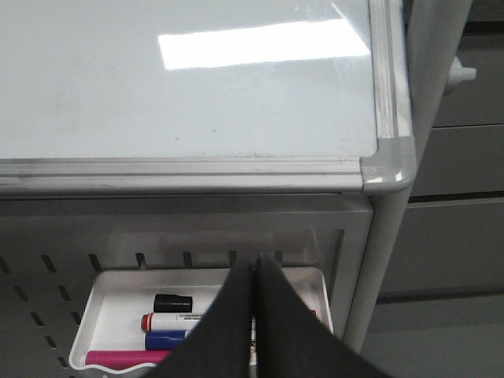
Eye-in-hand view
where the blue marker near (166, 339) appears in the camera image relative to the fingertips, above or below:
below
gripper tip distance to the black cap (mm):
241
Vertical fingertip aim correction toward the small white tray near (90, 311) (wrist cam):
down
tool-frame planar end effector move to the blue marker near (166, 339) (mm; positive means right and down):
[-69, 158]
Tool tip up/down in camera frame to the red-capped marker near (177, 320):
down
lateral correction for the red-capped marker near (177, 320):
left
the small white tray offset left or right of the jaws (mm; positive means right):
-133
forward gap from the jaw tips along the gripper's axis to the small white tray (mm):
165
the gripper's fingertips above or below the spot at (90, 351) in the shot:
above
